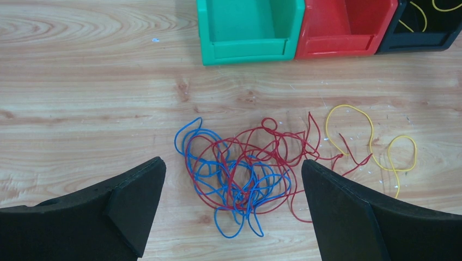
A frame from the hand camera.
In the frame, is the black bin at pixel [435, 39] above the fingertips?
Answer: Yes.
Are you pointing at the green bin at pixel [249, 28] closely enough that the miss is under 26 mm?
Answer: no
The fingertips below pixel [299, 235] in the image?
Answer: No.
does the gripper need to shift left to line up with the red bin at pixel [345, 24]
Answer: no
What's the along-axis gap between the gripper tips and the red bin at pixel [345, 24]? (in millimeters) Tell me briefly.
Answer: Roughly 277 mm.
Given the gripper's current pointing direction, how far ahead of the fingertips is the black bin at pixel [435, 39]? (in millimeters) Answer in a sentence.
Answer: I'd say 242 mm.
